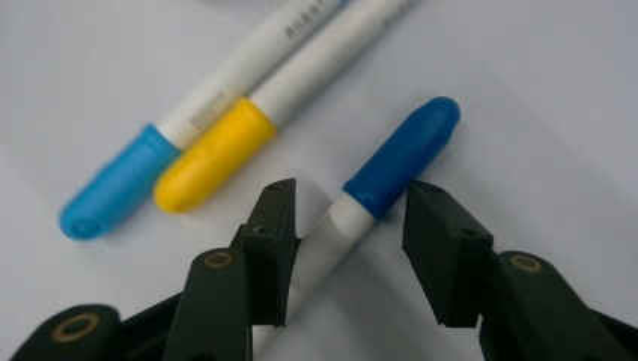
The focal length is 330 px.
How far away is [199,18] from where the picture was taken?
0.432 feet

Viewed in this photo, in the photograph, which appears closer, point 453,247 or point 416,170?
point 453,247

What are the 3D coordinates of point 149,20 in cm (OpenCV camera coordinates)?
(-6.9, -6.6, 13.3)

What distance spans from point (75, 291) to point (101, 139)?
0.06 m

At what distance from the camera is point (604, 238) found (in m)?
0.11

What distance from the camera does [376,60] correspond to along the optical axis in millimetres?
125

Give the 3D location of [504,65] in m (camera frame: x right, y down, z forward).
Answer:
(0.070, -0.043, 0.122)

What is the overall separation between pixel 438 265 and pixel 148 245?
101 mm

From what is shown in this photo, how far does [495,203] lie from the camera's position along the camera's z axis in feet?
0.38

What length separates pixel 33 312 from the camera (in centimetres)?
11.9

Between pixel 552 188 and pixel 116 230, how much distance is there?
0.16 metres

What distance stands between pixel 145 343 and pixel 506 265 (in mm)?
71

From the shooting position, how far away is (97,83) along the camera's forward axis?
13.0cm

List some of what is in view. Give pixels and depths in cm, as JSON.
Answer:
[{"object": "light blue marker", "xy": [113, 193], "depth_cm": 10.9}, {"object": "dark blue marker", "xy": [399, 161], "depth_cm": 10.8}]

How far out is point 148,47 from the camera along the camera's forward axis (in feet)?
0.43

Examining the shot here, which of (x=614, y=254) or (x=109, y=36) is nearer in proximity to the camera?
(x=614, y=254)

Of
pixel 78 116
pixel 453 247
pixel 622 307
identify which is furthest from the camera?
pixel 78 116

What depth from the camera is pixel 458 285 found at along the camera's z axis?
0.07 metres
